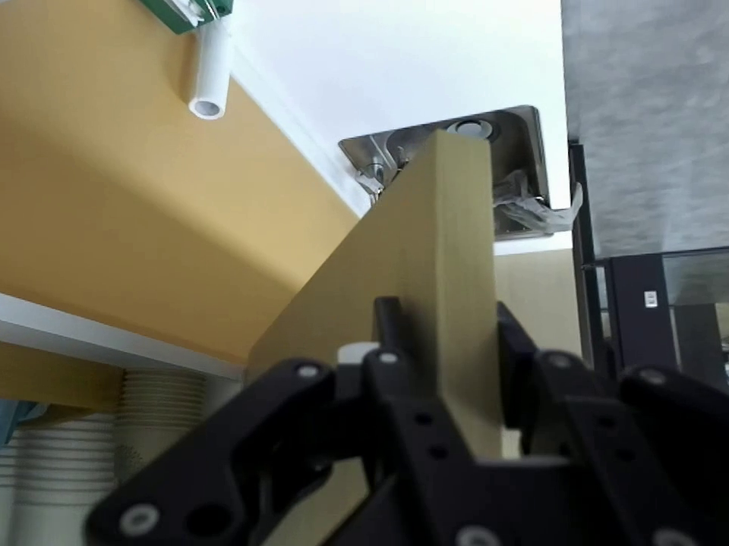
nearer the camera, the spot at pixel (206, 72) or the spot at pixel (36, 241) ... the spot at pixel (36, 241)
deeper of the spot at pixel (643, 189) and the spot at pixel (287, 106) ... the spot at pixel (643, 189)
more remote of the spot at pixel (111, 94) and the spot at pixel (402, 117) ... the spot at pixel (402, 117)
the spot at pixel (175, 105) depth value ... 94.1 centimeters
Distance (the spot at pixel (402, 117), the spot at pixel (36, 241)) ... 92.9 centimeters
